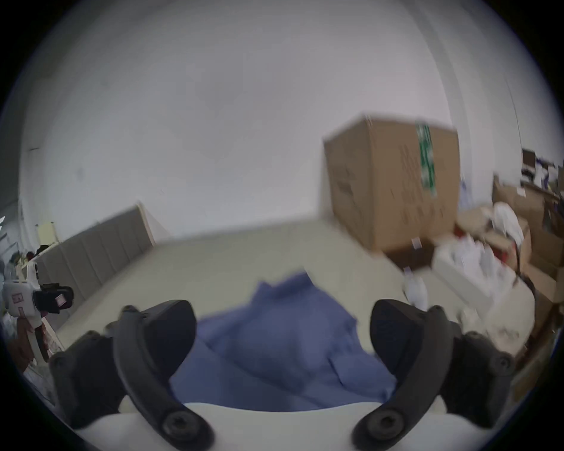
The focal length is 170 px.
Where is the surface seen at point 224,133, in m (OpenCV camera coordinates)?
(-0.383, -0.617, 0.985)

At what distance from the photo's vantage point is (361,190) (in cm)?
61.6

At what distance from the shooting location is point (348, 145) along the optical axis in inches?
25.52

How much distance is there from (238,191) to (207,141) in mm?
422

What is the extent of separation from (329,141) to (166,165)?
1159 millimetres

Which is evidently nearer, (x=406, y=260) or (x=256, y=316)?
(x=256, y=316)

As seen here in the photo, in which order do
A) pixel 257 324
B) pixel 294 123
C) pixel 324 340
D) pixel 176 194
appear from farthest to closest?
pixel 176 194 > pixel 294 123 > pixel 257 324 > pixel 324 340

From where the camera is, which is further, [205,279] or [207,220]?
[207,220]

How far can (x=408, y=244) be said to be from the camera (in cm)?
58.1

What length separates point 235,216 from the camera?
1178 millimetres

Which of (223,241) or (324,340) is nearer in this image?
(324,340)

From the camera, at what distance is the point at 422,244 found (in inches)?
22.31

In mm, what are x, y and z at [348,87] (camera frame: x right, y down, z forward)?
(466, -964, 864)

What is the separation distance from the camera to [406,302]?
34.7cm

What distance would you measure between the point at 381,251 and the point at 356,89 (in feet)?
3.633

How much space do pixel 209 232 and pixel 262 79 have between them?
1171 millimetres

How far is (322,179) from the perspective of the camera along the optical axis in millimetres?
1104

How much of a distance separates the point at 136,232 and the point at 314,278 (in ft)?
4.444

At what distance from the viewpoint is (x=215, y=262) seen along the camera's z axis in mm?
755

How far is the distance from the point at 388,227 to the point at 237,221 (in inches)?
37.81

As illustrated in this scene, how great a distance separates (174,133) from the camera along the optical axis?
955 mm

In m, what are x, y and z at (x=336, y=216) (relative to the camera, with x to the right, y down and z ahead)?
(0.356, -0.059, 1.074)

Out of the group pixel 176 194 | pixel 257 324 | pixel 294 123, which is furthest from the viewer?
pixel 176 194
